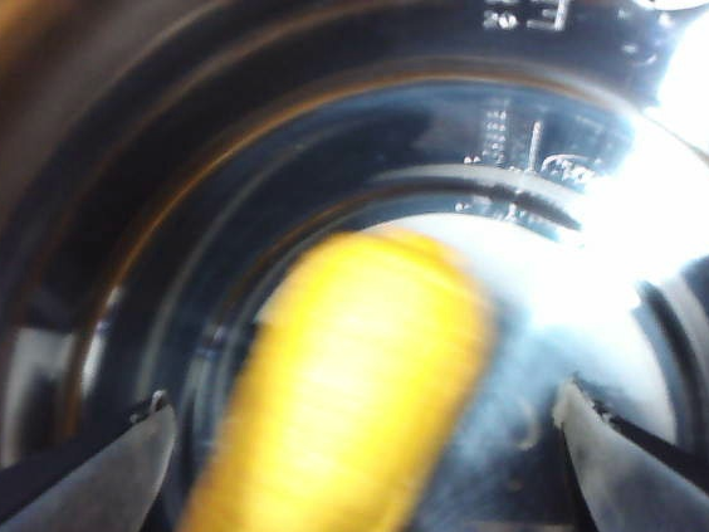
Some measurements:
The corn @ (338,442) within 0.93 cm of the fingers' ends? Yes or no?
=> no
